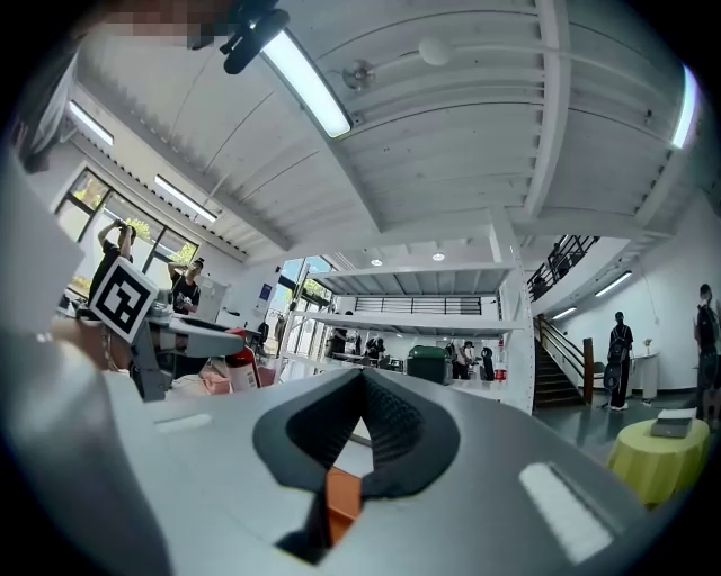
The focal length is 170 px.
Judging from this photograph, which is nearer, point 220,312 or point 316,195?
point 316,195

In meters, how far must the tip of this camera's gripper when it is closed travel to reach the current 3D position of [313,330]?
6.912

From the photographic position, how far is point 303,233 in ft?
9.160

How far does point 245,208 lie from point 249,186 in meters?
0.553

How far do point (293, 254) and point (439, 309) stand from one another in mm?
5624

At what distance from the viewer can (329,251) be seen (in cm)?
269.2

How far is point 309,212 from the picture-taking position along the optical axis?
7.473 ft

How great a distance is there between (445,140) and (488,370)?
2.896m

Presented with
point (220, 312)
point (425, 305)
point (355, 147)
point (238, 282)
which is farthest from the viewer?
point (425, 305)

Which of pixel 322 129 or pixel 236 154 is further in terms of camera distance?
pixel 236 154

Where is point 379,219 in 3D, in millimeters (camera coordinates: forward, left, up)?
(2127, -230, 861)

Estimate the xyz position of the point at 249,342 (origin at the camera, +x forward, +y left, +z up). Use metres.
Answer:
(3.977, 3.028, -1.547)

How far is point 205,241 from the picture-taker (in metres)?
3.089

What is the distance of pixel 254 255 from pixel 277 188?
8.162 feet

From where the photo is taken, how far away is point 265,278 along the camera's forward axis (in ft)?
14.844

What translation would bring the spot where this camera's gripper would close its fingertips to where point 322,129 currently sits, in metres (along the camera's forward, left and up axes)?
(0.982, 0.313, 1.343)

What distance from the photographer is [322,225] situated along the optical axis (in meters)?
2.527

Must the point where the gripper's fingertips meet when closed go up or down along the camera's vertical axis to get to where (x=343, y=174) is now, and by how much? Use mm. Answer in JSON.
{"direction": "up", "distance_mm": 1112}

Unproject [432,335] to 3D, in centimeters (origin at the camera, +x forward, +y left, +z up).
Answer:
(154.8, -68.8, -49.2)

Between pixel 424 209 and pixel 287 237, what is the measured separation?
2422 mm

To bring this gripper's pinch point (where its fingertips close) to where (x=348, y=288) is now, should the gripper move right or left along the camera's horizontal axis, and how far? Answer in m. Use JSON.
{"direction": "left", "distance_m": 0.142}

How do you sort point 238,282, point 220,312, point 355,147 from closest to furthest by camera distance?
point 355,147, point 220,312, point 238,282

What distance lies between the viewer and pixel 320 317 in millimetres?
1521

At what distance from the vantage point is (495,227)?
1471 mm

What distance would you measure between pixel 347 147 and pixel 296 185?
829 mm

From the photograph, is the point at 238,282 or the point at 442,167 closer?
the point at 442,167

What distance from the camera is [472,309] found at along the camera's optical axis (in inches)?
220.72
